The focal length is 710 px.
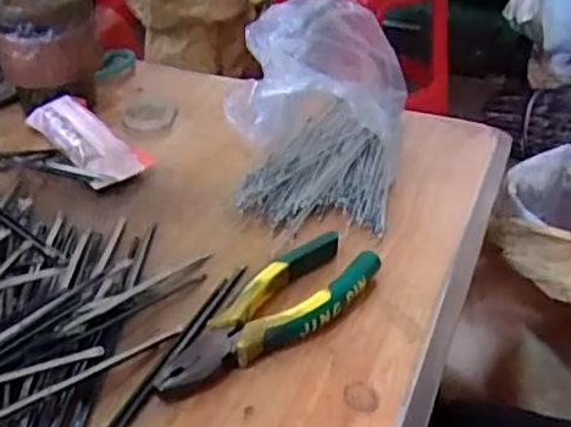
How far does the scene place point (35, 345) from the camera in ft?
1.20

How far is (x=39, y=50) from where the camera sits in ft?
1.90

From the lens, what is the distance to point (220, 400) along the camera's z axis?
0.37 metres

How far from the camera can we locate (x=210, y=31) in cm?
186.0

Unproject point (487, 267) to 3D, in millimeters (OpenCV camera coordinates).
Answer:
(214, 57, 744)

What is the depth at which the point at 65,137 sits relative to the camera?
57.3 centimetres

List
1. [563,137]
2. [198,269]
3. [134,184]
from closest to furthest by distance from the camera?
[198,269] → [134,184] → [563,137]

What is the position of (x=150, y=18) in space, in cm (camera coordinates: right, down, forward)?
(-34.5, -49.8, 180.9)

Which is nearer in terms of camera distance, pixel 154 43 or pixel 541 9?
pixel 154 43

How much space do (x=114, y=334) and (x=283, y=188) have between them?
172 millimetres

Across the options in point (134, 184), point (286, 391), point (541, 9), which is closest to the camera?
point (286, 391)

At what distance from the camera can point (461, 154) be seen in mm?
605

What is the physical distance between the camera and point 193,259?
0.47 metres

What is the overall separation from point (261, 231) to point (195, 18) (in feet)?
4.50

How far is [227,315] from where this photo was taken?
1.315ft

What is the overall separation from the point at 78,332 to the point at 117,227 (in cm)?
13.1

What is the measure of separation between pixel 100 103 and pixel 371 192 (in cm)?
30.1

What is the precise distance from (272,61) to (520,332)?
0.37m

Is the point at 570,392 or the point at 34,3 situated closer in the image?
the point at 34,3

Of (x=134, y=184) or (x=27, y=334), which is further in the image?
(x=134, y=184)

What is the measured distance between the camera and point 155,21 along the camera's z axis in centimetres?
178.7

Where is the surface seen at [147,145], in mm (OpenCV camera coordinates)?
(-119, -58, 610)

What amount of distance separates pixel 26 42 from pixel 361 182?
0.962 feet
